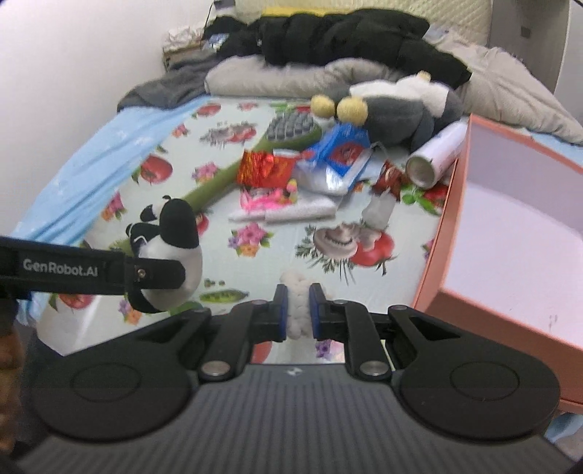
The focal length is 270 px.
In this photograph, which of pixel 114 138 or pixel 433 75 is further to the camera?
pixel 114 138

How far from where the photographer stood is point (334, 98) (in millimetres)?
458

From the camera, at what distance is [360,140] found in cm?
40.9

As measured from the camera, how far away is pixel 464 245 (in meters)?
0.311

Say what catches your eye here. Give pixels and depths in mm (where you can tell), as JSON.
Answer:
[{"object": "white cloth", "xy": [288, 207], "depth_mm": 359}, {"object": "white fluffy rope toy", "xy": [298, 302]}, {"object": "white can", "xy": [437, 153], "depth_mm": 369}, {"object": "open pink box", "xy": [452, 204]}]

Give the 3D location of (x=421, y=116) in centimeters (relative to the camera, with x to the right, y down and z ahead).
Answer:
(22.1, -19.4, 41.9)

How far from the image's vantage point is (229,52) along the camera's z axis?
2.752ft

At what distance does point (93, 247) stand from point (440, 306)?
0.417 m

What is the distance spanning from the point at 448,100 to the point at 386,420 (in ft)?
1.829

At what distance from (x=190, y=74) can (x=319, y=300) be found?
0.968 m

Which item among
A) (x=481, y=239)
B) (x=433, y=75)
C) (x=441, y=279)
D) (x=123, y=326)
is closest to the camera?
(x=441, y=279)

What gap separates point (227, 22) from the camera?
56.09 inches

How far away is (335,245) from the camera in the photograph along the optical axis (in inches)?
13.16

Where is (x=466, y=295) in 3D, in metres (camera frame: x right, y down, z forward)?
(0.197, 0.081, 0.263)

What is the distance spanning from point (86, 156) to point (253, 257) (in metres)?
0.633

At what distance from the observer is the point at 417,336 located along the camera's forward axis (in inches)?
2.67

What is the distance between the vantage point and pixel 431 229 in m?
0.341

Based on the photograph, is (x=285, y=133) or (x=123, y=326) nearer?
(x=123, y=326)
